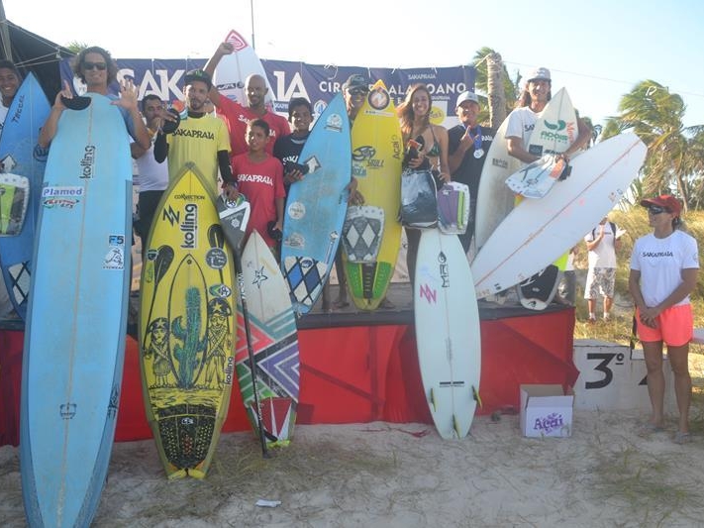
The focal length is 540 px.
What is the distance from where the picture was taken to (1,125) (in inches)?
125

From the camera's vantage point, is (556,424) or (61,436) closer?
(61,436)

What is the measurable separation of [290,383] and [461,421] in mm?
1060

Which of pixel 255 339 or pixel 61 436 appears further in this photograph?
pixel 255 339

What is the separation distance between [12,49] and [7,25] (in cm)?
54

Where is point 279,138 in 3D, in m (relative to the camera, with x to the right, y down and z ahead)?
(-0.50, -0.87, 3.72)

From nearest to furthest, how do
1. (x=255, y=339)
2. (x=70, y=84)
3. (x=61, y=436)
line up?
(x=61, y=436), (x=255, y=339), (x=70, y=84)

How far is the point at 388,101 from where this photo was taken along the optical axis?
3975 millimetres

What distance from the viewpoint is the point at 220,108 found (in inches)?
148

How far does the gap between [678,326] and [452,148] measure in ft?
6.31

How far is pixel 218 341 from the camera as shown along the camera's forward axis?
2.96 m

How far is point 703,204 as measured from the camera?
14614 millimetres

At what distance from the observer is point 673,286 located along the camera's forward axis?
10.5ft

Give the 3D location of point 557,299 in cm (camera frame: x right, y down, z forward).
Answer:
(145, 25, 386)

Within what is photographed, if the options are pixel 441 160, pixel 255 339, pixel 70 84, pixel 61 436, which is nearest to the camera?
pixel 61 436

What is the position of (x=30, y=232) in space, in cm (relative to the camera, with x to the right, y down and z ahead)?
(-190, -19, 314)

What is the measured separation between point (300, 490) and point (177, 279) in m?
1.30

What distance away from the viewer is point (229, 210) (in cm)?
298

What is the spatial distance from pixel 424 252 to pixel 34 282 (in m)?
2.24

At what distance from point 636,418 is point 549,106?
2244 millimetres

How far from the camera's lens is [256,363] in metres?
3.12

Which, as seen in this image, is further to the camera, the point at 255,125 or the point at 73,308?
the point at 255,125

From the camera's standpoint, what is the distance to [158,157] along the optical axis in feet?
10.3
